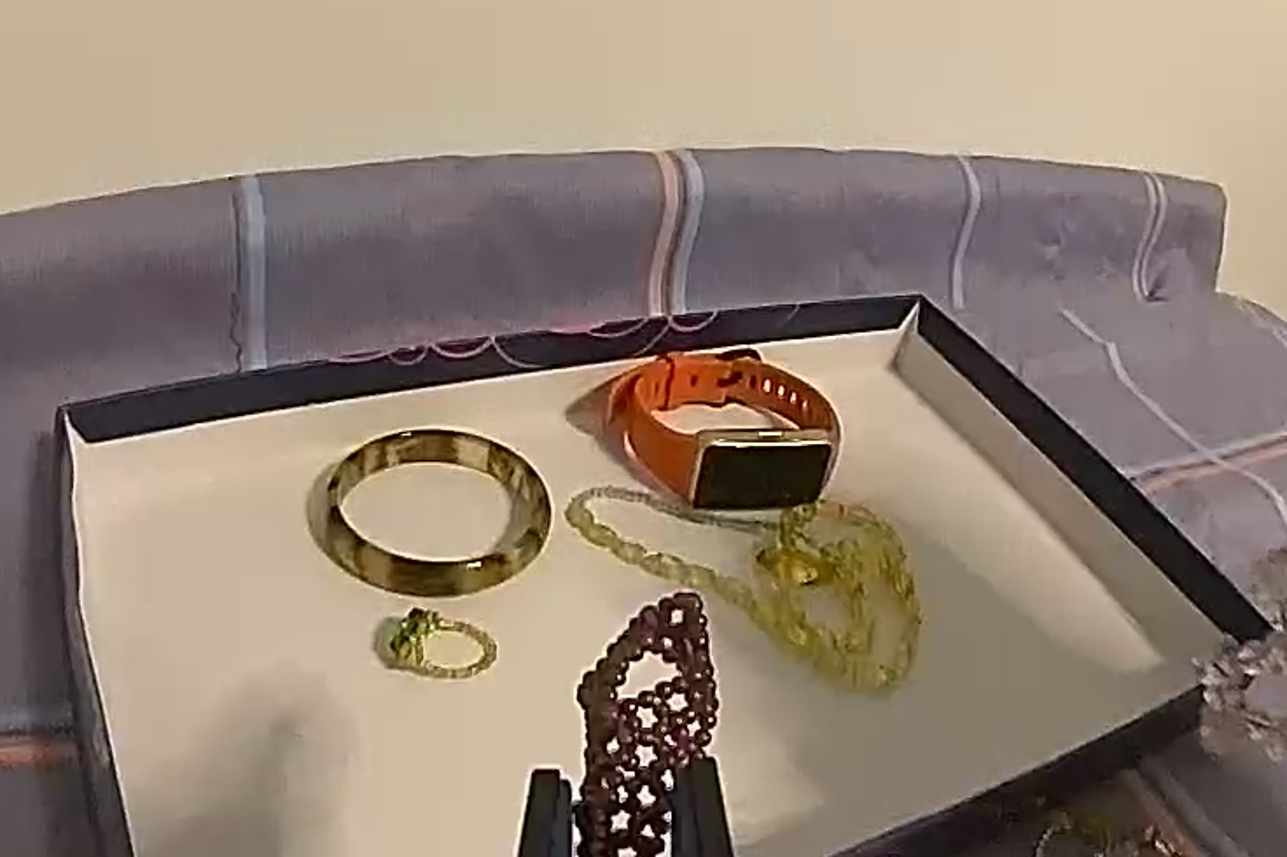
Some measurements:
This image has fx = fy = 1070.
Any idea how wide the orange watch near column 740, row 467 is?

6.6 cm.

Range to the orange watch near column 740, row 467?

30.6 cm.

